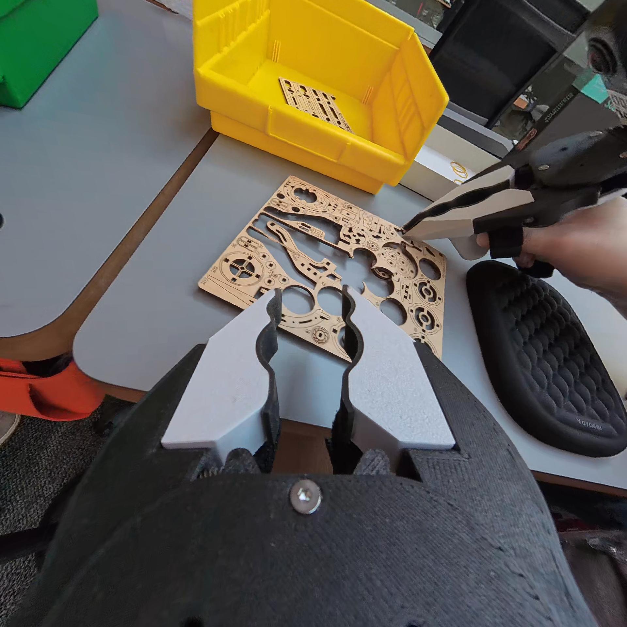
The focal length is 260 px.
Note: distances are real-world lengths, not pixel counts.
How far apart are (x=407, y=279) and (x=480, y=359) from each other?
91 mm

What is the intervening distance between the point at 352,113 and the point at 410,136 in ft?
0.657

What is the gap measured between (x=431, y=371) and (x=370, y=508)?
46 millimetres

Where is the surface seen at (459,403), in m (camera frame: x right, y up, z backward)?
(0.040, -0.025, -0.072)

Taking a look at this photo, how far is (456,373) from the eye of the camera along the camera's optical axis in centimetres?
20.6

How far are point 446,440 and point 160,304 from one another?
0.160m

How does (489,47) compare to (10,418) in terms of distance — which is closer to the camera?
(10,418)

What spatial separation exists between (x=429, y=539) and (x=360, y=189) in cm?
31.7

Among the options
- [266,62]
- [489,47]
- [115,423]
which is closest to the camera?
[266,62]

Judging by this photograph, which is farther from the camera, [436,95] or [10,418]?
[10,418]

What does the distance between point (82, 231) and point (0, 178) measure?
0.067 metres

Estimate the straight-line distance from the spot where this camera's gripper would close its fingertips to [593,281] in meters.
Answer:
0.252

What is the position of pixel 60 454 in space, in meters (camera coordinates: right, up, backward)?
(-0.618, -0.345, -0.643)

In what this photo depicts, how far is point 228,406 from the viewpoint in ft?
0.237

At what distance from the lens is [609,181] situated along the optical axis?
7.19 inches

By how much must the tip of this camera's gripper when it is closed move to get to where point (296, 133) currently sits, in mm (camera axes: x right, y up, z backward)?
(-15, 153, -91)

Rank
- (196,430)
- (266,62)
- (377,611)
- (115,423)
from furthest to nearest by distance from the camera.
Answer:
(115,423)
(266,62)
(196,430)
(377,611)

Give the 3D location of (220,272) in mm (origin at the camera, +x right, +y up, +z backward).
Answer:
(-62, 28, -177)

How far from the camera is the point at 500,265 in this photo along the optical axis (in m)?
0.281

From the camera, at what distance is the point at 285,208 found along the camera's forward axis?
0.763 ft

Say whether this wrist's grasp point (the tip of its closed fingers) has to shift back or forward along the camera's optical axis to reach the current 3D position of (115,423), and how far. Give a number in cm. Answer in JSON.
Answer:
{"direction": "forward", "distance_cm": 35.1}

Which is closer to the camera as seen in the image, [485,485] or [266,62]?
[485,485]

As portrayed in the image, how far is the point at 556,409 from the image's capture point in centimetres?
19.3

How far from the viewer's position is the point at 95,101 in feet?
0.821

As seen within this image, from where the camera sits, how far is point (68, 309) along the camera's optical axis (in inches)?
5.85

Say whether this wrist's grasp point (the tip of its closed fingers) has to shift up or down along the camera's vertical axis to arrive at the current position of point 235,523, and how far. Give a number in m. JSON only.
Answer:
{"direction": "down", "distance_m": 0.052}

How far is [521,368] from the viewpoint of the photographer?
0.664ft
